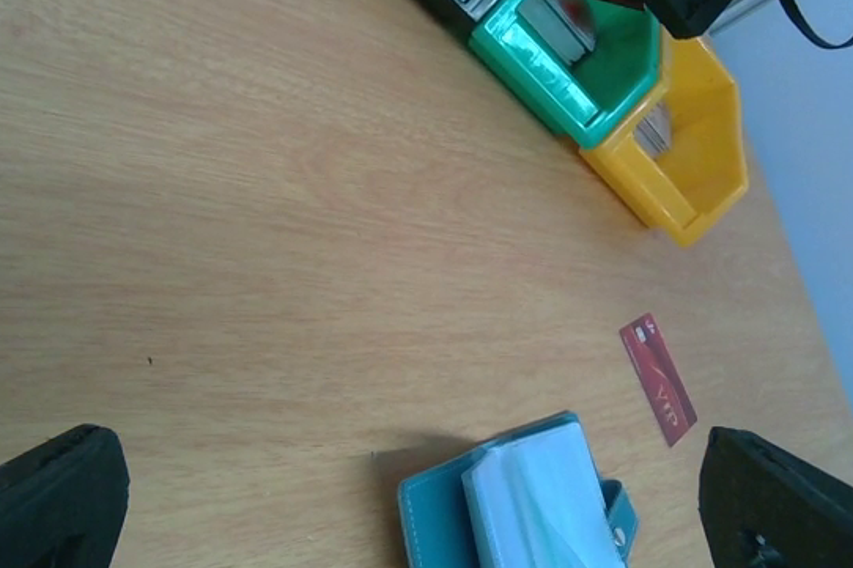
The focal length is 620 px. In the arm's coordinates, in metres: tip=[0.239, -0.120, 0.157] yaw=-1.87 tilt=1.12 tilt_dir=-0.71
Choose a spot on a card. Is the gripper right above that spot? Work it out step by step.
Card: at (671, 403)
Where the gripper would land: (115, 527)
Offset right in the picture ≈ 0.353 m
Offset up in the picture ≈ 0.105 m
Picture right, in the arm's axes = (cos(yaw), sin(yaw)) = (cos(-1.87), sin(-1.87)) = (-0.295, -0.956)
Picture up, in the arm's axes = (-sin(yaw), cos(yaw)) = (0.956, -0.295)
Move = offset right * picture right + offset up * picture up = 0.353 * (-0.295, -0.956) + 0.105 * (0.956, -0.295) = (-0.004, -0.368) m
Target = tip + move = (0.239, -0.120) + (-0.004, -0.368) = (0.235, -0.488) m
Distance to move = sqrt((-0.004)^2 + (-0.368)^2) = 0.368 m
Lined up (within 0.02 m)? 0.368 >= 0.02, so no
